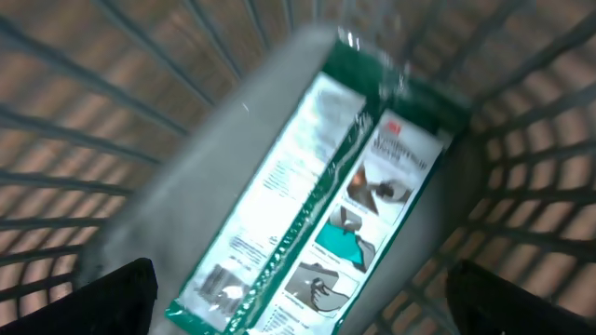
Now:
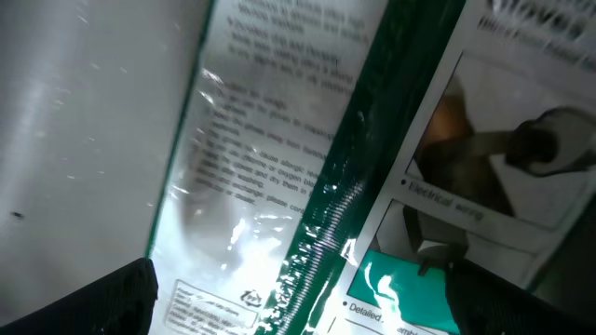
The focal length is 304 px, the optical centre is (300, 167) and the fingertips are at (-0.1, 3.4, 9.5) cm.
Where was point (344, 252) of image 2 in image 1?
[316, 223]
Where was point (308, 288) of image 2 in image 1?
[299, 238]
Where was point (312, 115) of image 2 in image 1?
[313, 168]
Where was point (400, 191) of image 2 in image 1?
[340, 200]
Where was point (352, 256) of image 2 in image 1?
[319, 225]
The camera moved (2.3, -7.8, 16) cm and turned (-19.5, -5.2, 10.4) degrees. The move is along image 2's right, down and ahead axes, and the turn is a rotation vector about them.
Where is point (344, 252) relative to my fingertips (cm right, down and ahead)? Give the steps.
In image 1: (316, 223)
Lens distortion: small
Corrected for the turn = (316, 223) rotated by (19.5, 5.2, -10.4) degrees = (344, 113)
Shift in y = 113 − 252 = -139 px
Pixels from centre = 113 − 167 = -54 px
Depth = (focal length × move down − pixels from centre × move ahead) ÷ shift = (304 × (-7.8) − (-54) × 16) ÷ (-139) = (-2371.2 − (-864)) ÷ (-139) = -1507.2 ÷ (-139) = 10.8 cm
Right of the camera = (x − centre x) × depth ÷ focal length = (344 − 300) × 10.8 ÷ 304 = 1.6 cm
Down from the camera = (y − centre y) × depth ÷ focal length = (252 − 167) × 10.8 ÷ 304 = 3.0 cm
Offset = (right, down, depth) − fingertips = (1.6, 3.0, 10.8) − (-0.1, 3.4, 9.5) = (1.7, -0.4, 1.3) cm
Between the fingers? maybe
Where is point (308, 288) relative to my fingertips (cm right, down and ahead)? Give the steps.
In image 1: (299, 238)
Lens distortion: small
Corrected for the turn = (299, 238) rotated by (19.5, 5.2, -10.4) degrees = (330, 130)
Shift in y = 130 − 288 = -158 px
Pixels from centre = 130 − 167 = -37 px
Depth = (focal length × move down − pixels from centre × move ahead) ÷ shift = (304 × (-7.8) − (-37) × 16) ÷ (-158) = (-2371.2 − (-592)) ÷ (-158) = -1779.2 ÷ (-158) = 11.3 cm
Right of the camera = (x − centre x) × depth ÷ focal length = (308 − 300) × 11.3 ÷ 304 = 0.3 cm
Down from the camera = (y − centre y) × depth ÷ focal length = (288 − 167) × 11.3 ÷ 304 = 4.5 cm
Offset = (right, down, depth) − fingertips = (0.3, 4.5, 11.3) − (-0.1, 3.4, 9.5) = (0.4, 1.1, 1.8) cm
Between the fingers? no
